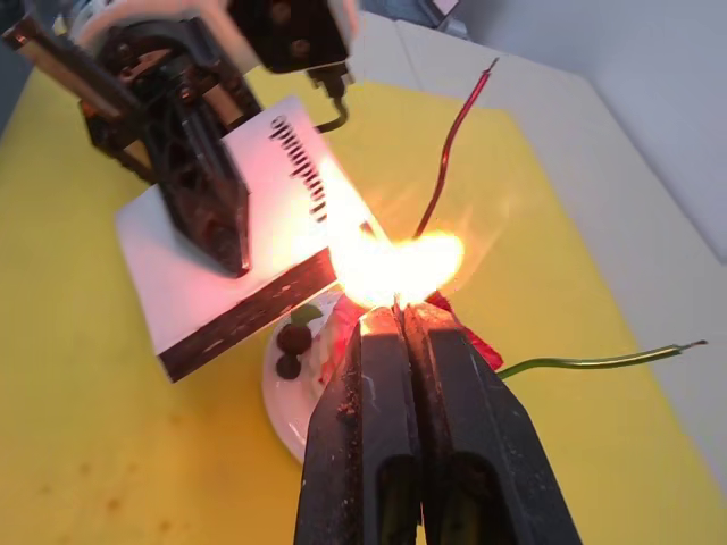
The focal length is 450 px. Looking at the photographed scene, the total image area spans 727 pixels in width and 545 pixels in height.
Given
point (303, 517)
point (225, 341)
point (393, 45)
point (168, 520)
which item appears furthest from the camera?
point (393, 45)

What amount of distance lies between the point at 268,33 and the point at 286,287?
100mm

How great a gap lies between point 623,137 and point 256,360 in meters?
0.722

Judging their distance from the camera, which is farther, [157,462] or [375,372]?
[157,462]

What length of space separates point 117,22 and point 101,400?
0.191 meters

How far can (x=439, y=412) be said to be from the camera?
0.065 meters

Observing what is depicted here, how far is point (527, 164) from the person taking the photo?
1.818 feet

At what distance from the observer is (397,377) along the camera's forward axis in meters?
0.070

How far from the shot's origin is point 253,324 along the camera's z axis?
141 mm

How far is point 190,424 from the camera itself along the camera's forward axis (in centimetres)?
24.8

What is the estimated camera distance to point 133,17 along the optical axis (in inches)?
5.86

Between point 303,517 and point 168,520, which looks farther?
point 168,520

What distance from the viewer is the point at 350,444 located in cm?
6.3

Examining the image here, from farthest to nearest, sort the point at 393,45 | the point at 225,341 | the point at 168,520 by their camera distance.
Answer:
the point at 393,45 > the point at 168,520 > the point at 225,341

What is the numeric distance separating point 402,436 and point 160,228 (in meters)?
0.127

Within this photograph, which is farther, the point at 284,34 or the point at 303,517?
the point at 284,34

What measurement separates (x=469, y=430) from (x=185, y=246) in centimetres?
11.9

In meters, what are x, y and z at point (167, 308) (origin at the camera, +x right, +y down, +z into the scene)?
(-0.063, 0.012, 0.142)

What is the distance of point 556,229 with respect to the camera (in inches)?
19.52

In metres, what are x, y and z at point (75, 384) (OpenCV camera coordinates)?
(-0.158, 0.063, 0.241)

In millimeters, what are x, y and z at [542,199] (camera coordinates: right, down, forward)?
(210, -83, 521)

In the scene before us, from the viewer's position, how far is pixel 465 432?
0.201 feet
